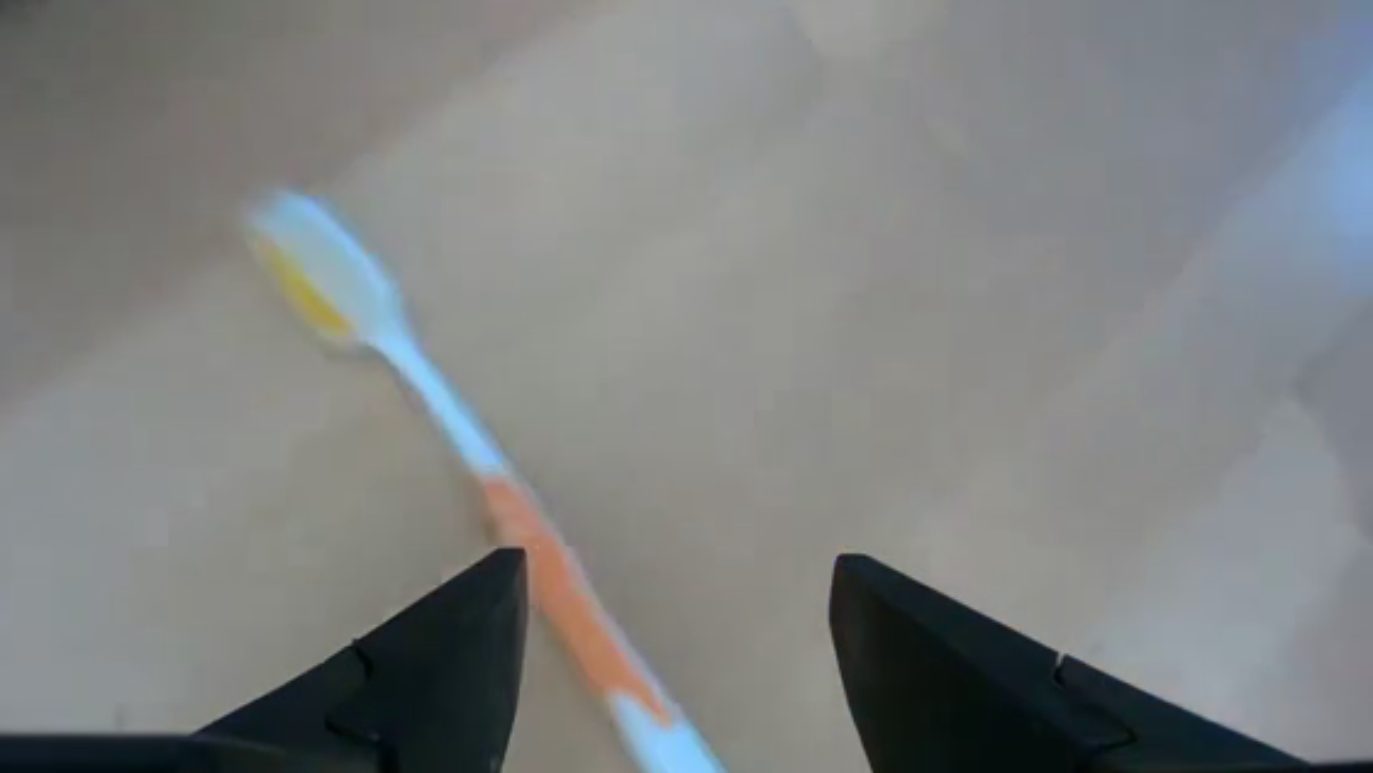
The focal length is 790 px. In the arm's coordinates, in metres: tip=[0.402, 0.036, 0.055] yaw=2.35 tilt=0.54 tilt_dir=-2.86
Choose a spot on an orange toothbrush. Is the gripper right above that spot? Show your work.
Orange toothbrush: pixel (552, 586)
Where the gripper would land: (579, 570)
Gap right in the image ≈ -0.006 m
Gap up in the image ≈ -0.003 m
Image right, in the arm's axes = (cos(yaw), sin(yaw)) = (cos(2.35), sin(2.35)) = (-0.703, 0.711)
Image up, in the arm's axes = (-sin(yaw), cos(yaw)) = (-0.711, -0.703)
Move = gap right × image right + gap up × image up = -0.006 × (-0.703, 0.711) + (-0.003) × (-0.711, -0.703) = (0.006, -0.002) m
New position = tip + move = (0.402, 0.036) + (0.006, -0.002) = (0.408, 0.034) m
Distance to move = √(0.006² + (-0.002)²) = 0.006 m
Lined up (within 0.02 m)? 0.006 < 0.02, so yes
